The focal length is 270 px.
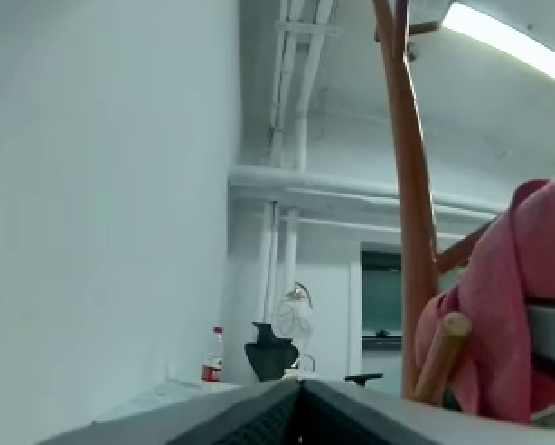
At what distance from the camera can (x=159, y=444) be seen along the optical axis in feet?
0.178

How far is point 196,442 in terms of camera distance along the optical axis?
5.6 centimetres

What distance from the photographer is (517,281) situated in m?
0.108

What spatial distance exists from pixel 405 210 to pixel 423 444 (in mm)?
230

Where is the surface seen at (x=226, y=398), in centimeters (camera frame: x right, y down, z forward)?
(-1.9, 6.2, 8.4)

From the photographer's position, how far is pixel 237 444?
0.209 feet

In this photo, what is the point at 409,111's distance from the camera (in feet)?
0.967

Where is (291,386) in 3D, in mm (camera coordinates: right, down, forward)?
(5, 64, 95)

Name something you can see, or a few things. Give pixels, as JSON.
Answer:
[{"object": "cloth", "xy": [498, 301]}, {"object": "pole", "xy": [404, 187]}, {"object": "peg", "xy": [442, 359]}]

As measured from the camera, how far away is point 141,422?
6.4cm

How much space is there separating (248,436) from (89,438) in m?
0.046

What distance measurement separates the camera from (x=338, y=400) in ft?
0.275

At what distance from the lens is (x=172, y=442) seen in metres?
0.056

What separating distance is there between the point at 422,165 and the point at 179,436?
295 mm
